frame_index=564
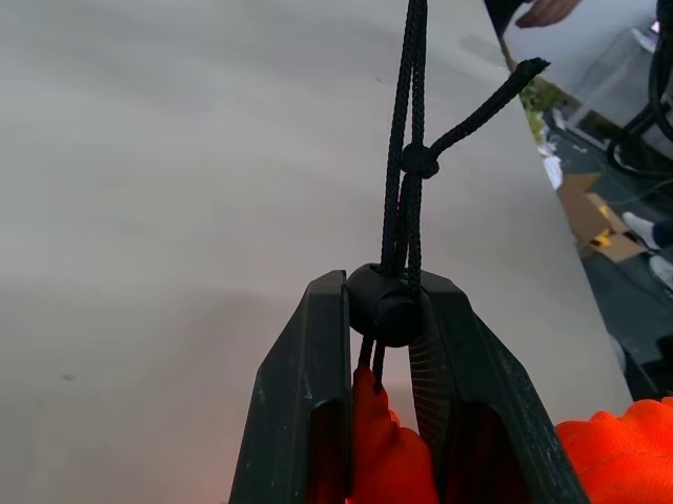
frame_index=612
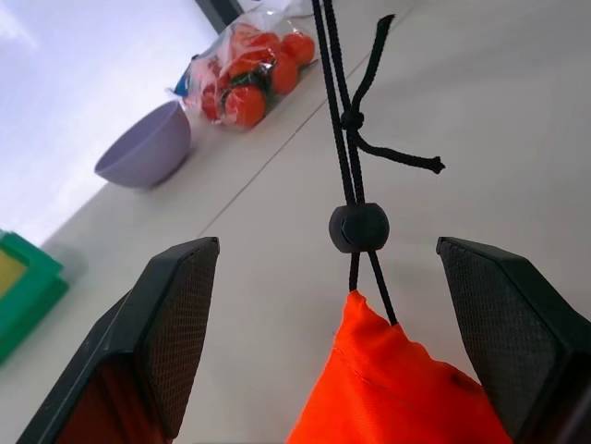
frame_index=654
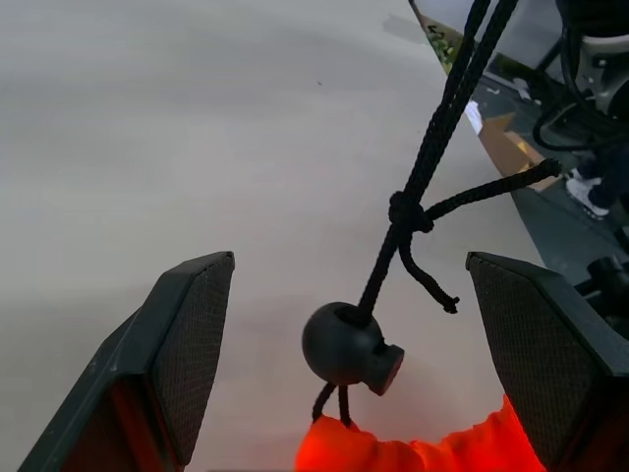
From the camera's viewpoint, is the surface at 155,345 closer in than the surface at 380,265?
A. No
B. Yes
B. Yes
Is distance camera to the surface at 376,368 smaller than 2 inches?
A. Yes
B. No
B. No
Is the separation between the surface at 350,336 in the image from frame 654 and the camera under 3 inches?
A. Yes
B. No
B. No
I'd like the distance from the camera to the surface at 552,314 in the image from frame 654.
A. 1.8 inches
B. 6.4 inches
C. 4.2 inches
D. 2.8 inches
D. 2.8 inches
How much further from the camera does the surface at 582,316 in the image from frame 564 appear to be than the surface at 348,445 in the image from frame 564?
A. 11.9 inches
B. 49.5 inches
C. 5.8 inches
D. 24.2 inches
C. 5.8 inches
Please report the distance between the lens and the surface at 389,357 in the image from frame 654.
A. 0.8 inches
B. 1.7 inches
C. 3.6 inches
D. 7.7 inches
C. 3.6 inches
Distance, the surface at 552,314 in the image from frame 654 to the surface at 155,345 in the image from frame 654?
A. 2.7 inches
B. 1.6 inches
A. 2.7 inches
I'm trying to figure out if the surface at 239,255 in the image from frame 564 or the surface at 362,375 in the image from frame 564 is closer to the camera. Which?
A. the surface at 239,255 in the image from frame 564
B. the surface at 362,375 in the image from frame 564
B. the surface at 362,375 in the image from frame 564
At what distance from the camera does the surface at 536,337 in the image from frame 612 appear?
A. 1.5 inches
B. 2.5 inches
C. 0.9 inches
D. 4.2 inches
B. 2.5 inches
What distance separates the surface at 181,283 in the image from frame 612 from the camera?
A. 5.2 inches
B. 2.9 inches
B. 2.9 inches
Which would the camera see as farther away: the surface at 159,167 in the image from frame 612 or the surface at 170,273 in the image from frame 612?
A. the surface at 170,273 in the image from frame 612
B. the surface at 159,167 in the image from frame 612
B. the surface at 159,167 in the image from frame 612
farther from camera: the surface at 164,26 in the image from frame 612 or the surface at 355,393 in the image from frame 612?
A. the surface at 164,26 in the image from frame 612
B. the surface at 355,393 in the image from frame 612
A. the surface at 164,26 in the image from frame 612
